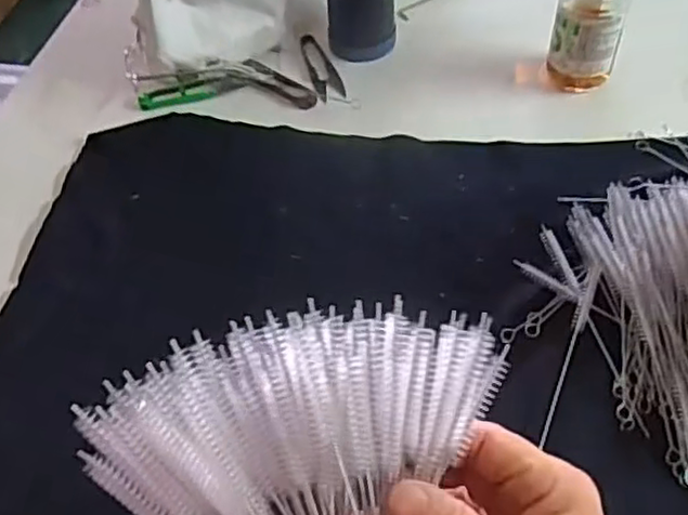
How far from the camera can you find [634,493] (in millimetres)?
456

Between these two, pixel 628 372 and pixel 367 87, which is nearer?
pixel 628 372

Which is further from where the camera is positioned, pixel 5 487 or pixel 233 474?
pixel 5 487

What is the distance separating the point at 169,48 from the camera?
0.67 meters

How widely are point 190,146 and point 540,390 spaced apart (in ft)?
1.23

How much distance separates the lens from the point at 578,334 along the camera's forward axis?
1.631ft

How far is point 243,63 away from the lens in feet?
2.34

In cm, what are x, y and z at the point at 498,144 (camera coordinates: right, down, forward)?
(13.7, -10.1, 64.7)

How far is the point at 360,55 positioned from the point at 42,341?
41.0cm

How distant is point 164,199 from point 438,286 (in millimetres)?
251

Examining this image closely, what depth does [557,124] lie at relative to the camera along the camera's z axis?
2.137 ft

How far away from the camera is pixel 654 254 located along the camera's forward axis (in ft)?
1.67

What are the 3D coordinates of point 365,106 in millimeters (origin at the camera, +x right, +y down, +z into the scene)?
(20, -143, 684)

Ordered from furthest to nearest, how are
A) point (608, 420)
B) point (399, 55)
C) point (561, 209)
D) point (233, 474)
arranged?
point (399, 55)
point (561, 209)
point (608, 420)
point (233, 474)

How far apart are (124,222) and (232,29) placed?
21.3cm

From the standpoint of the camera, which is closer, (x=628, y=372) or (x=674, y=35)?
(x=628, y=372)

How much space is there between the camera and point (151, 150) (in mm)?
659

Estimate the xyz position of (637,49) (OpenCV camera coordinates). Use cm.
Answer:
(29.5, -21.0, 73.9)

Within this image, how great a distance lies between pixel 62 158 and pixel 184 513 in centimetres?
46.4

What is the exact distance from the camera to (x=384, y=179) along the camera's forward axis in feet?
2.07

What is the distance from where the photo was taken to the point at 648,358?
19.61 inches

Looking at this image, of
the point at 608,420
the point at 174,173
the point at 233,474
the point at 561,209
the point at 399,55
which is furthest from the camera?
the point at 399,55

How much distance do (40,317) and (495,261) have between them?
1.186 feet
